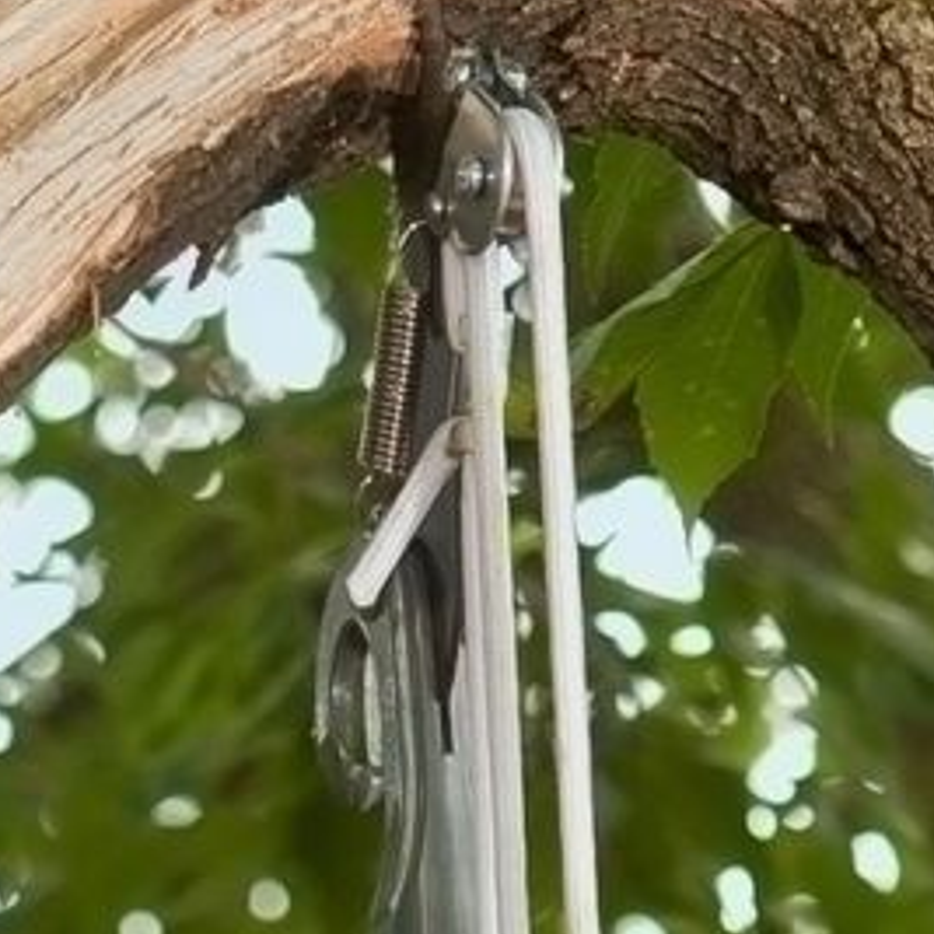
Depth to the surface at <900, 113>, please. Answer: 5 feet.
Could you estimate how far the metal spring is from the camera? Answer: 5 feet.
What distance is the surface at <253, 5> from the camera at? Answer: 5 feet.
If I'm looking through this camera, how far away is the surface at <837, 169>? Answer: 5 feet.
I'd like the distance from the camera to the surface at <425, 897>. Answer: 4 feet.
